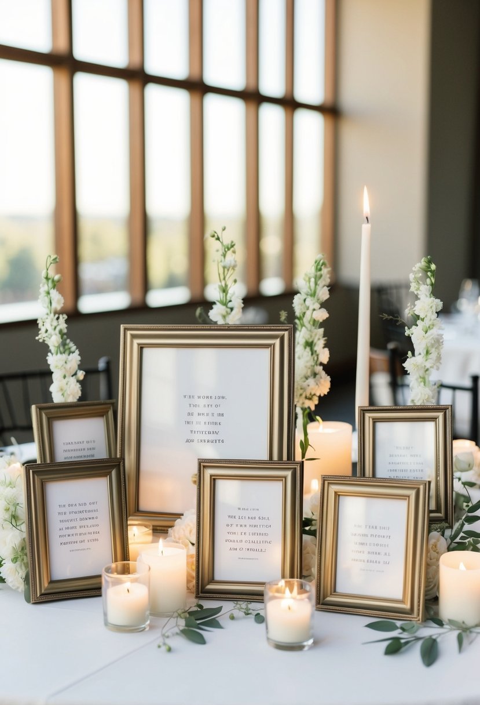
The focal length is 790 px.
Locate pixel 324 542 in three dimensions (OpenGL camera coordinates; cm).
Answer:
(12, -27, -111)

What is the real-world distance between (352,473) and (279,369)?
0.58 m

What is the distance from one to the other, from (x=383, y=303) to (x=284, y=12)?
2.80 metres

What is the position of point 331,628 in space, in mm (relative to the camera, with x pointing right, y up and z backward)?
(122, -367, -1054)

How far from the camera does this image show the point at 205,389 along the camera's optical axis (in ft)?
4.31

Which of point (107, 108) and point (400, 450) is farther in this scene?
point (107, 108)

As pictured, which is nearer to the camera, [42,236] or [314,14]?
[42,236]

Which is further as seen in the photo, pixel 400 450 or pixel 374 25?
pixel 374 25

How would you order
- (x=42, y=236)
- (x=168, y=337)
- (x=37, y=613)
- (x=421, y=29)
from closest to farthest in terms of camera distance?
(x=37, y=613)
(x=168, y=337)
(x=42, y=236)
(x=421, y=29)

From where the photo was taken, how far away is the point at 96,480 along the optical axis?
1.19m

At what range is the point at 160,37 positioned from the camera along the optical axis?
5781 millimetres

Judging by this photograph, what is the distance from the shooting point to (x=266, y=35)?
689 cm

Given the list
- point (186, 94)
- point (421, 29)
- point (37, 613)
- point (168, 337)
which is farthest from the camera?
point (421, 29)

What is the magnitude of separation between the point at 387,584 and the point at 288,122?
21.3 ft

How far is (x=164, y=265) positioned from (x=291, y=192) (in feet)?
6.05

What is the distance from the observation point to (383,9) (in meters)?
7.33

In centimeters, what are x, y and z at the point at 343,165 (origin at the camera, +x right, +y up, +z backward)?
(103, 186, -788)

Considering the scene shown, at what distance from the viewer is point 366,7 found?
7.51 meters

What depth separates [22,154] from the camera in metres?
4.82

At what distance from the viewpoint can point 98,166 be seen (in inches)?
210

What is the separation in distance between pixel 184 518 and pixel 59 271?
13.4 feet

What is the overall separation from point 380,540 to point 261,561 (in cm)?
18

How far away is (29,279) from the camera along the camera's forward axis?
4945 millimetres
